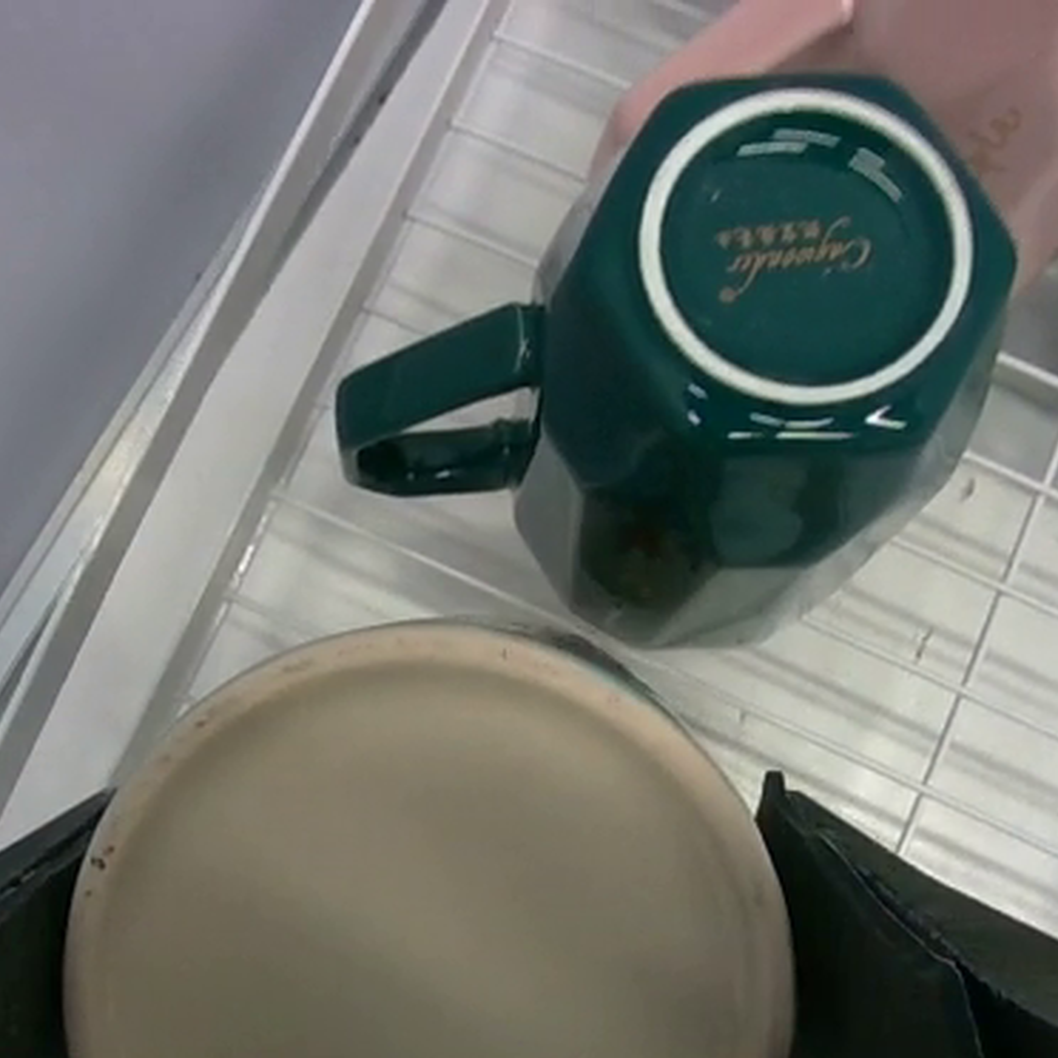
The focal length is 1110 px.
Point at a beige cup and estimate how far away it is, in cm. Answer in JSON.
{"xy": [428, 959], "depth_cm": 10.9}
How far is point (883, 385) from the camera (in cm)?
15.1
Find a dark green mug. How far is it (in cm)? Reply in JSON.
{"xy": [752, 348], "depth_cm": 15.2}
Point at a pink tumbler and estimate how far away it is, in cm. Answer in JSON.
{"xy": [1048, 92], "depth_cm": 18.3}
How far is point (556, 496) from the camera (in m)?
0.200
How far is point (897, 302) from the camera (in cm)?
15.2
